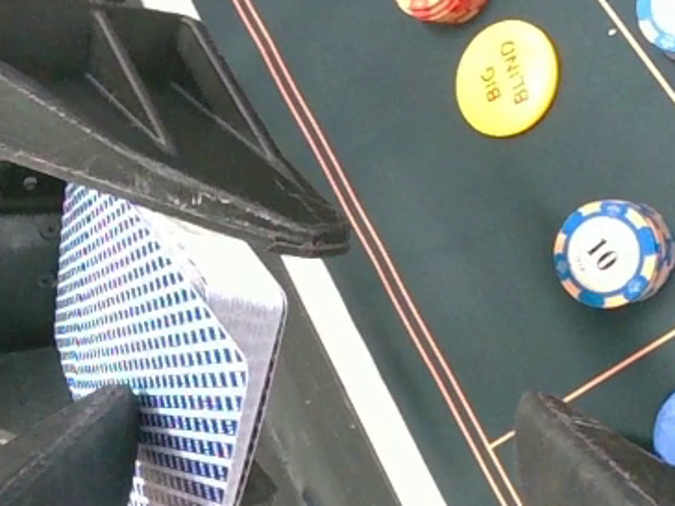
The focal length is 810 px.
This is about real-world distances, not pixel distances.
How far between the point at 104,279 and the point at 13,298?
0.05m

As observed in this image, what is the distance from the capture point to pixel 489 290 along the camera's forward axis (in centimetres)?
36.1

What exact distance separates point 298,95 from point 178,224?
0.30 metres

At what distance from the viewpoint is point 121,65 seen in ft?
0.57

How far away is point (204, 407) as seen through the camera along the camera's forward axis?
12.6 centimetres

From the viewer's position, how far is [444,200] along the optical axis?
1.241 feet

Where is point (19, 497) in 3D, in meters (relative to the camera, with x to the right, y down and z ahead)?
(-0.037, 0.029, 0.093)

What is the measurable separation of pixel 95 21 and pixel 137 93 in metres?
0.03

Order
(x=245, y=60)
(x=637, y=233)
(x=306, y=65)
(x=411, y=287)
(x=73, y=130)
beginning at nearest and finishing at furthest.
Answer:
1. (x=73, y=130)
2. (x=637, y=233)
3. (x=411, y=287)
4. (x=306, y=65)
5. (x=245, y=60)

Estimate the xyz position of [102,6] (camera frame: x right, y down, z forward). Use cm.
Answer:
(-5.3, -5.5, 18.3)

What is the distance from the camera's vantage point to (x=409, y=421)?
39.2 cm

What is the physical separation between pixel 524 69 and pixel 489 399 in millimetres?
145

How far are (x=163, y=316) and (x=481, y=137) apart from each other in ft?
0.82

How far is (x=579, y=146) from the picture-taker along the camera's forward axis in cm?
33.2

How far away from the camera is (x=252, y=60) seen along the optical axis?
1.540ft

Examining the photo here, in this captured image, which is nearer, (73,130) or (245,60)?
(73,130)

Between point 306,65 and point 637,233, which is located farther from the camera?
point 306,65

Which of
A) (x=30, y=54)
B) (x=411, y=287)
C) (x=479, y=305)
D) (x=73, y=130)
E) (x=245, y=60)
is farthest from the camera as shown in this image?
(x=245, y=60)

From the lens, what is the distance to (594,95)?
1.075 feet

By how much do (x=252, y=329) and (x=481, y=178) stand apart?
24.9 cm

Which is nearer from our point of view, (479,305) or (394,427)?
(479,305)

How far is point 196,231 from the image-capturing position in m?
0.15

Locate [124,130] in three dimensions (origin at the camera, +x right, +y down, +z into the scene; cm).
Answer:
(-4.1, -2.4, 15.9)
